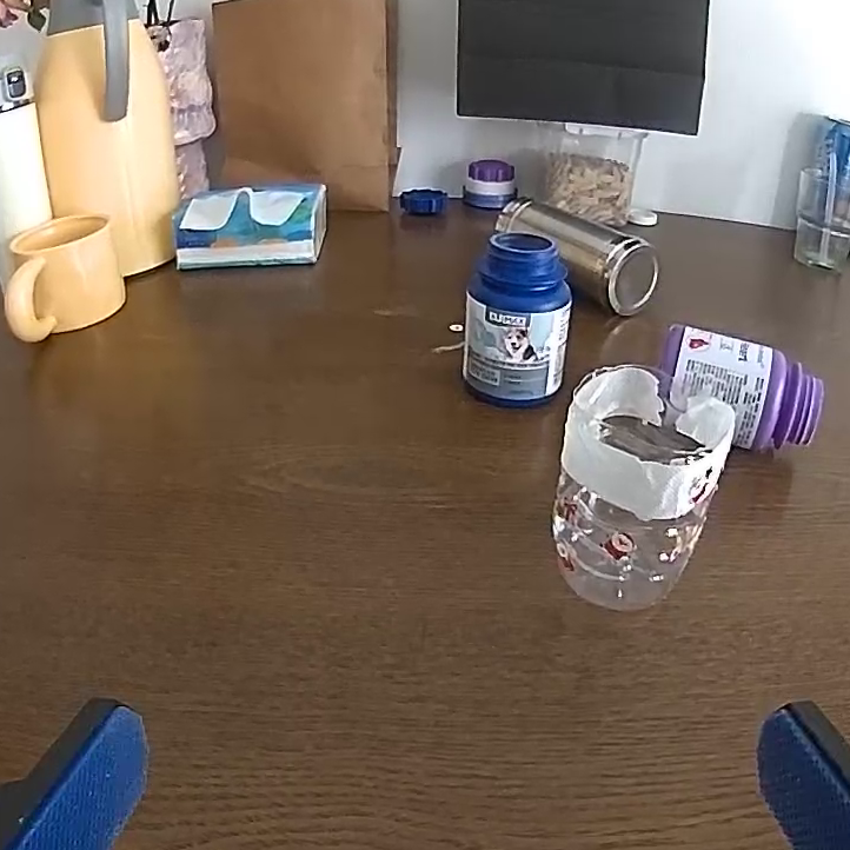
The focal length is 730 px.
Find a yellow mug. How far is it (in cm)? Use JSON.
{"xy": [61, 277], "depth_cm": 49.6}
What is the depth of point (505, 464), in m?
0.40
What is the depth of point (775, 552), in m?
0.35
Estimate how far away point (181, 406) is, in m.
0.44
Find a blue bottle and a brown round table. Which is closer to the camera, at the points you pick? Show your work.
Blue bottle: at (515, 324), depth ≈ 40.9 cm
Brown round table: at (220, 571), depth ≈ 32.8 cm
Compare the depths: 32.8 < 40.9
Closer to the camera: brown round table
